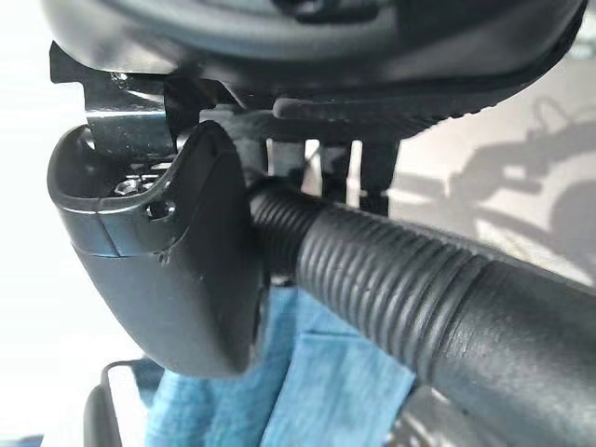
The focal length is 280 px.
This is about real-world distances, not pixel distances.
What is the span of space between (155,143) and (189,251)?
0.067 ft

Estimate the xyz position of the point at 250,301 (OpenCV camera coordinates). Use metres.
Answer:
(-0.013, 0.020, 0.082)

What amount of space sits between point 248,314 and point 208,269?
26 mm

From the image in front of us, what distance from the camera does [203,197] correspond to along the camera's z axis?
0.054 m

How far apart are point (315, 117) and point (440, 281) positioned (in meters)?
0.047

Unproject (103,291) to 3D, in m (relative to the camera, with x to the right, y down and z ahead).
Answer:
(-0.038, 0.011, 0.055)

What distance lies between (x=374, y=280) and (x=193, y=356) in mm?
50

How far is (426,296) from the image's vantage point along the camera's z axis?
6.4cm

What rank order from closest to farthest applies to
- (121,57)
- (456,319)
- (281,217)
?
(121,57), (456,319), (281,217)

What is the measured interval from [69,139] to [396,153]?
116mm

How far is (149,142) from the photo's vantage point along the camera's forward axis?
0.050 metres

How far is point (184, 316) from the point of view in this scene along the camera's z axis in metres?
0.063

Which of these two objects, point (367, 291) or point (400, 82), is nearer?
point (400, 82)

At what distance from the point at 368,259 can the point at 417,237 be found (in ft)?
0.043

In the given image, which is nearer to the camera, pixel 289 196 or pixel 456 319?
pixel 456 319

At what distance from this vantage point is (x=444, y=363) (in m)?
0.061

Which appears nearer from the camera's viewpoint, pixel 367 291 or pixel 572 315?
pixel 572 315

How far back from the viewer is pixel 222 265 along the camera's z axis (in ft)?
0.213

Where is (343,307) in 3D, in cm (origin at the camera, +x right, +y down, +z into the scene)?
(1.3, 2.1, 7.7)

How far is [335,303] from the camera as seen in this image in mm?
79

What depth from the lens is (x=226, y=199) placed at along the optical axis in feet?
0.204

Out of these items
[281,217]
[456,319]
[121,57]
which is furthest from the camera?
[281,217]

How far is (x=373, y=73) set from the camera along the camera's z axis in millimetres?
48
